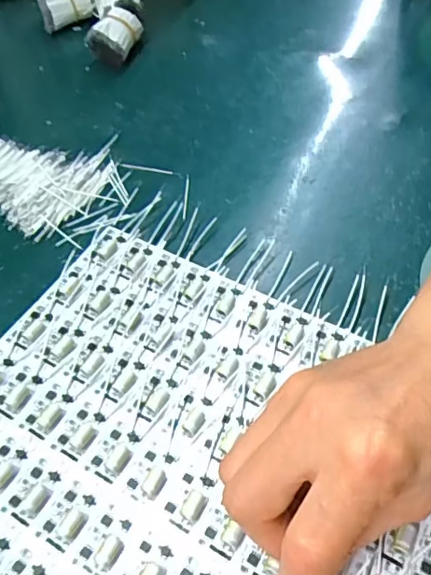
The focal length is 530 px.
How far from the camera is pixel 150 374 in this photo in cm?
29.7

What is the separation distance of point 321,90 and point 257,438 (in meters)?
0.329

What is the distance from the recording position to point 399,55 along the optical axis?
452 mm

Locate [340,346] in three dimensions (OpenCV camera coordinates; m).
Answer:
(0.070, 0.033, 0.294)

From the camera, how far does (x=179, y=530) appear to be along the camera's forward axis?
0.249 m

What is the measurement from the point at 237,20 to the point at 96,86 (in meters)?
0.152

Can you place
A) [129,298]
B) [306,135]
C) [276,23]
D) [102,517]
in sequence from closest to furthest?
[102,517], [129,298], [306,135], [276,23]

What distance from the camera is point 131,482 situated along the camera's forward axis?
26.3cm

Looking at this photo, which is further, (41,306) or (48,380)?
(41,306)

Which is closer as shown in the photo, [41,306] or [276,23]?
[41,306]

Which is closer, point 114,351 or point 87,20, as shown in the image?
point 114,351

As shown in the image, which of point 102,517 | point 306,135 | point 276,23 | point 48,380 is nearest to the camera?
point 102,517

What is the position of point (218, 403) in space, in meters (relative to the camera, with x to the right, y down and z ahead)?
(0.002, 0.061, 0.284)

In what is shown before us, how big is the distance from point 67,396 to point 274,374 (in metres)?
0.113

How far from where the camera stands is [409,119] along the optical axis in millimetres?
409

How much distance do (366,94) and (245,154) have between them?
11.8cm

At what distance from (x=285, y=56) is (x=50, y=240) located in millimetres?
266

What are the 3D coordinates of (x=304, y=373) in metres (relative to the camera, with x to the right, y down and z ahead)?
(0.036, 0.035, 0.215)

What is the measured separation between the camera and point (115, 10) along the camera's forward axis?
478 millimetres

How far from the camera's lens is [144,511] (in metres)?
0.255

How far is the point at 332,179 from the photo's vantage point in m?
0.378

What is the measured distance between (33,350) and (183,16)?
365mm

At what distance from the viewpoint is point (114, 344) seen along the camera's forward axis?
0.312 meters
